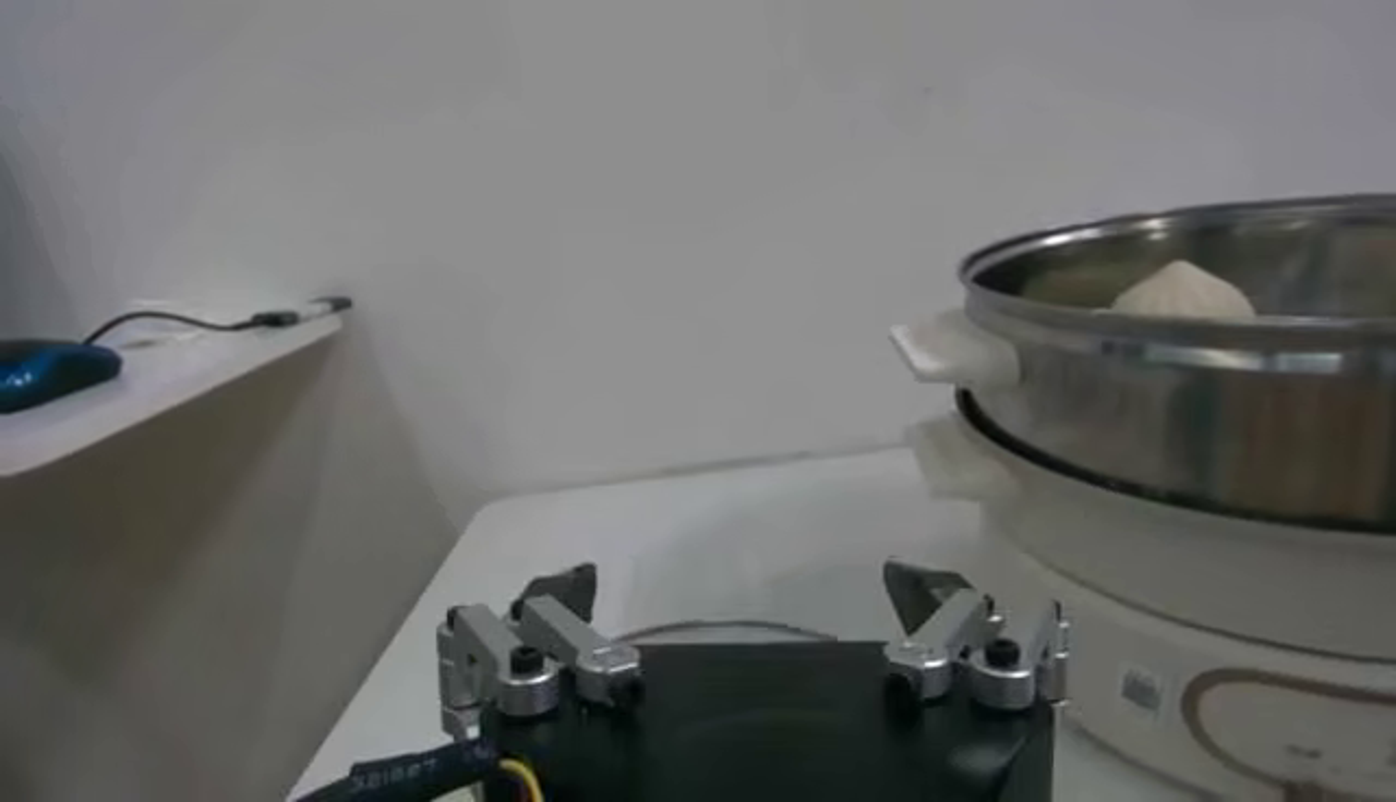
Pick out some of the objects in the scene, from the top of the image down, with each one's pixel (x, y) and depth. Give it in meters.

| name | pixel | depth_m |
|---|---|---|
| white steamed bun | [1183, 288] | 0.399 |
| blue computer mouse | [33, 373] | 0.440 |
| white wall shelf | [160, 378] | 0.490 |
| metal steamer pot | [1288, 415] | 0.237 |

